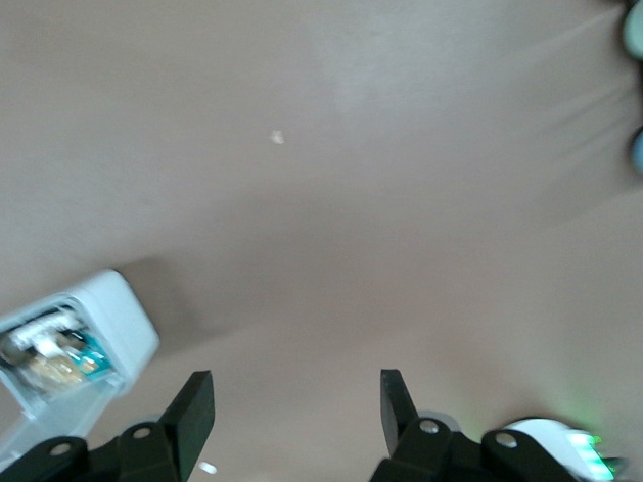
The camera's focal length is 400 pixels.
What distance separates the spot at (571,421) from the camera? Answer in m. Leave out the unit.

0.681

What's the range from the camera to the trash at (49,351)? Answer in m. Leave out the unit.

0.502

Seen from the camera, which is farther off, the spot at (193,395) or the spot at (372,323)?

spot at (372,323)

